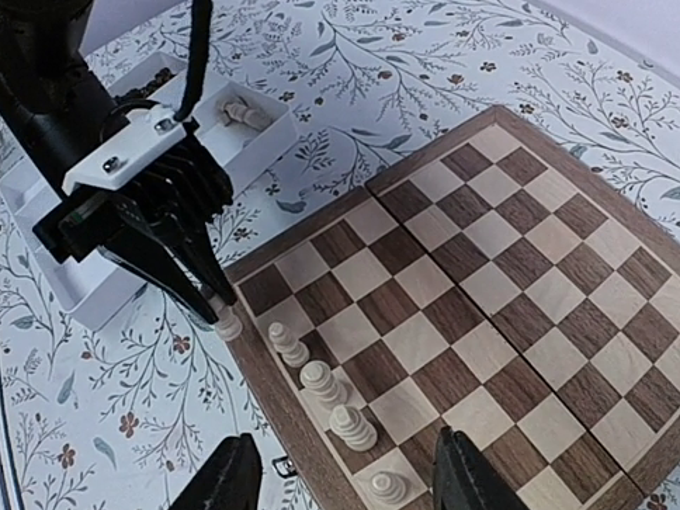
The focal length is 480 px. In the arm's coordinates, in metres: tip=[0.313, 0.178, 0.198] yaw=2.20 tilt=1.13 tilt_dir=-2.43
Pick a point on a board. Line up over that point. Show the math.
Board: pixel (485, 291)
Going straight down, the gripper lands at: (399, 503)
Error right in the picture ~ 0.062 m
Error up in the picture ~ 0.123 m
Picture right, in the arm's axes = (cos(yaw), sin(yaw)) = (cos(2.20), sin(2.20)) = (-0.589, 0.808)
Picture up, in the arm's axes = (-sin(yaw), cos(yaw)) = (-0.808, -0.589)
Move = error right * picture right + error up * picture up = 0.062 * (-0.589, 0.808) + 0.123 * (-0.808, -0.589) = (-0.136, -0.022) m
Goal = tip + move = (0.313, 0.178) + (-0.136, -0.022) = (0.177, 0.156) m
Distance to move = sqrt((-0.136)**2 + (-0.022)**2) = 0.138 m
Lined up before the move (within 0.02 m)? 0.138 >= 0.02, so no
